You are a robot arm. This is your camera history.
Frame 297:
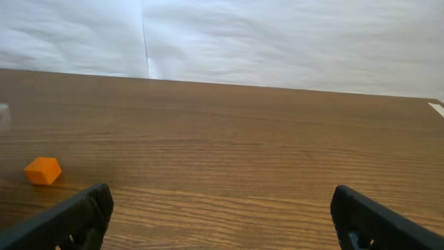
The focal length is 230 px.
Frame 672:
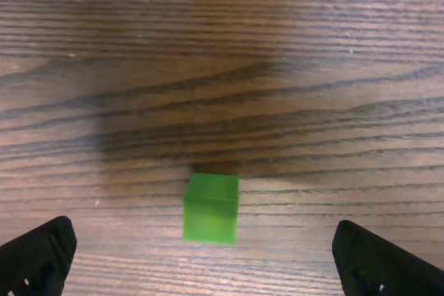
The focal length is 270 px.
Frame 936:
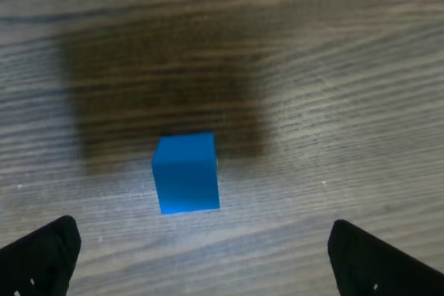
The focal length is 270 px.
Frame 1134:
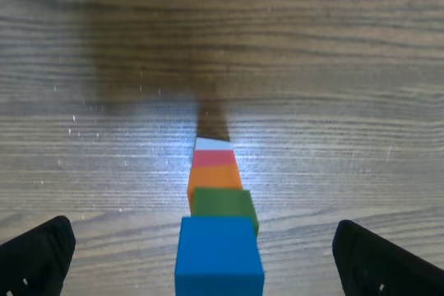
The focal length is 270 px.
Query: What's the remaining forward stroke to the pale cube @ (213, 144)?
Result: 4 inches.
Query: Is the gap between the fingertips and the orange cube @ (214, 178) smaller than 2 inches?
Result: Yep.
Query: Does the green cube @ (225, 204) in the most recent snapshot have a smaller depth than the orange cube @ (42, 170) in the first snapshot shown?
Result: Yep.
